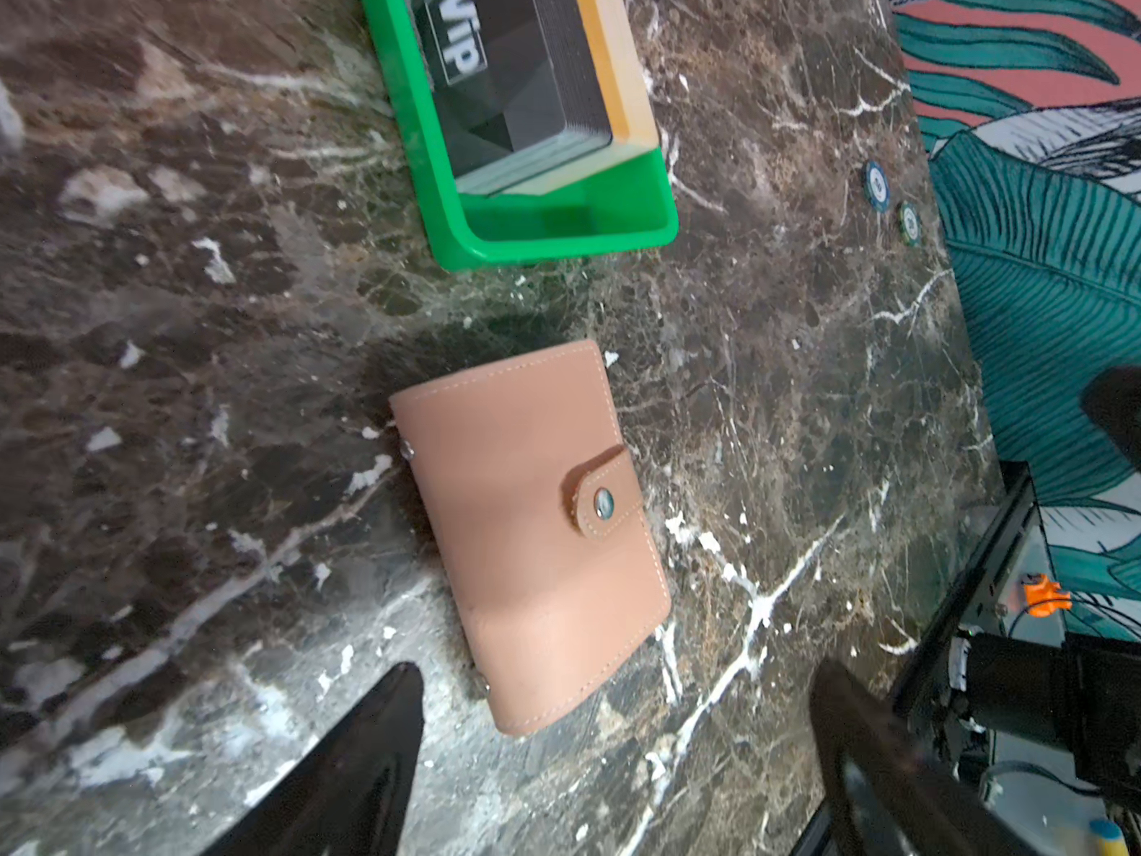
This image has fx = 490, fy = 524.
Give the true size of the tan card holder along its longest axis.
1. 48 mm 2. 104 mm
2. 104 mm
More than 90 mm wide: is that true of the tan card holder?
1. Yes 2. No
2. No
Estimate the true distance between the tan card holder at (x=518, y=454) and the green tray at (x=614, y=214).
1. 382 mm 2. 113 mm 3. 703 mm 4. 208 mm
2. 113 mm
